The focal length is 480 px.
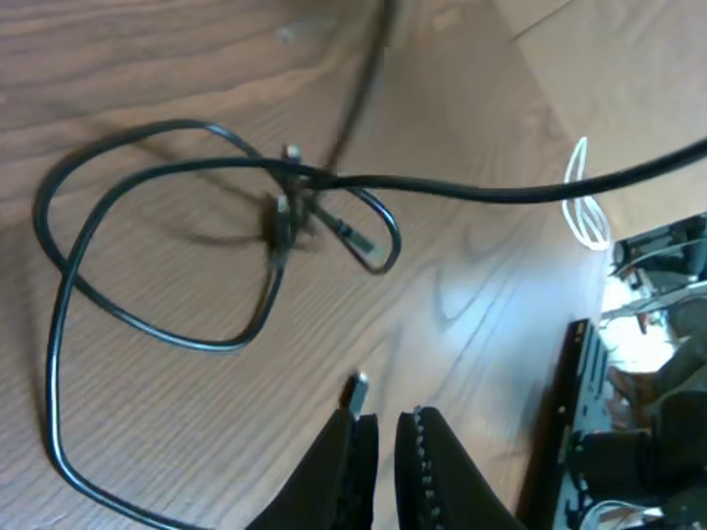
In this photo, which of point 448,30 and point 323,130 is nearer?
point 323,130

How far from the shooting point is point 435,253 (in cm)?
41.9

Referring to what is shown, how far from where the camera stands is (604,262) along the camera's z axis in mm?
746

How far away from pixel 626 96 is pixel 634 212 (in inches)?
8.05

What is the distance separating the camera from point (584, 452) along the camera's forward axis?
16.04 inches

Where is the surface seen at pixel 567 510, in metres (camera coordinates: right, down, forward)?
(0.184, 0.211, 0.396)

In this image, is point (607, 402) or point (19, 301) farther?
point (607, 402)

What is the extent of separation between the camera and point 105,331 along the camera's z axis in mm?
222

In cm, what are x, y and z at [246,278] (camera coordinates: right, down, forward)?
(-6.1, 0.8, 28.1)

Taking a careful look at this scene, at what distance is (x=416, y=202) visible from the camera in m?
0.42

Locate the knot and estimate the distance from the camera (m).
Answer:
(304, 208), 0.328 m

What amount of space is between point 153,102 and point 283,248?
0.11m

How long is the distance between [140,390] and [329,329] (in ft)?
0.39

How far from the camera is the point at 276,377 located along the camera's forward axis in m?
0.27

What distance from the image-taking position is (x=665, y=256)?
10.456ft

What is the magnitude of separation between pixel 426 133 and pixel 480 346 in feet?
0.70

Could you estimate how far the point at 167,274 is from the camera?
0.25 meters

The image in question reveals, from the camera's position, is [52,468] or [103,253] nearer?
[52,468]
